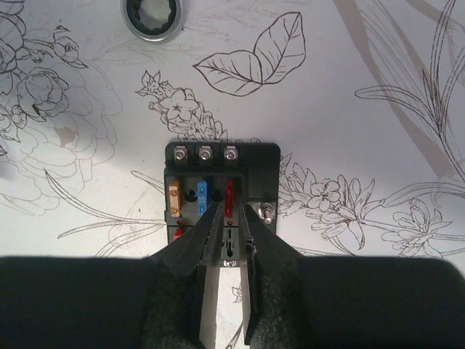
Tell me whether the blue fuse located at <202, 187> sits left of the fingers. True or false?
true
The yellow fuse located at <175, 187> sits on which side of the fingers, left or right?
Should be left.
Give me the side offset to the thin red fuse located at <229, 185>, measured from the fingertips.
Just about 0.003 meters to the right.
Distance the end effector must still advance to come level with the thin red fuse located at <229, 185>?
0.024 meters in the pointing direction.
